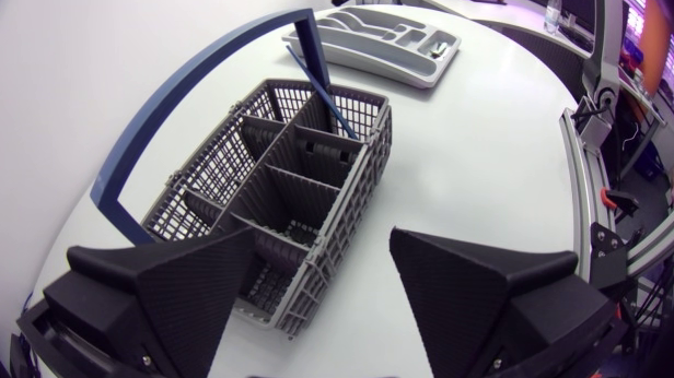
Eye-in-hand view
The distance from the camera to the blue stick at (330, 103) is 244 millimeters.
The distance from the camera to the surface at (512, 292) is 46 millimeters.
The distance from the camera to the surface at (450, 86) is 417 millimeters.
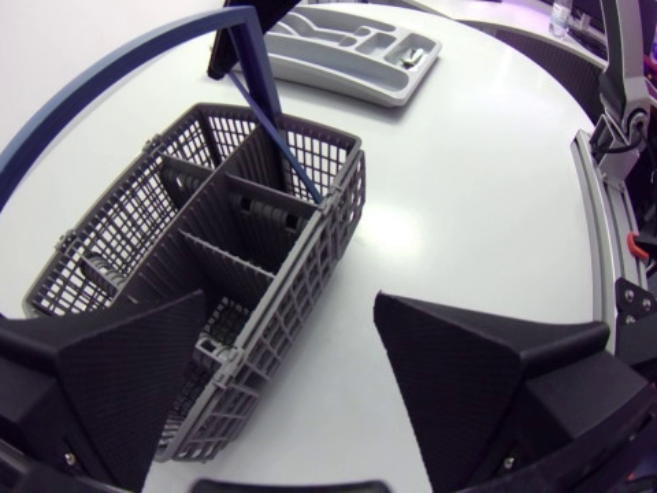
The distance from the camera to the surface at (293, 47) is 458 millimeters.
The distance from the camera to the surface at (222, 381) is 130 millimeters.
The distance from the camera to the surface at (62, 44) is 324 millimeters.
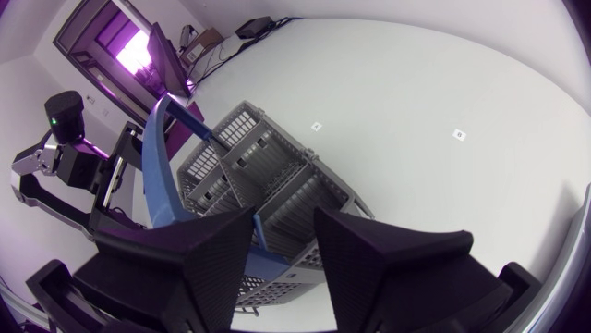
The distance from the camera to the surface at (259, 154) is 270 millimeters.
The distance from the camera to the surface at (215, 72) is 867 millimeters.
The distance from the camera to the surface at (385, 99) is 310 millimeters.
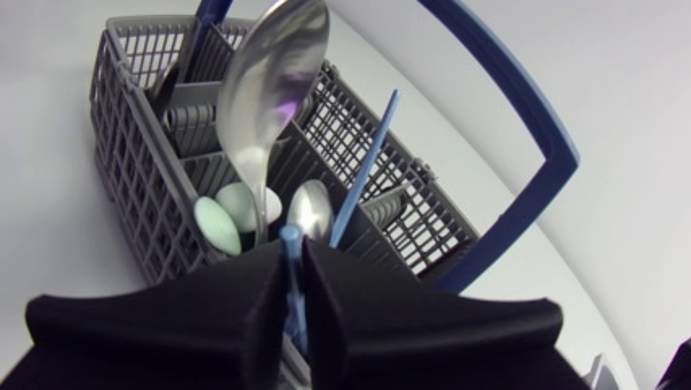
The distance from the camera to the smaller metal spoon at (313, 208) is 157 millimeters.
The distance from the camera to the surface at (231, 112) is 106 millimeters.
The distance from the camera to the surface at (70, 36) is 288 millimeters.
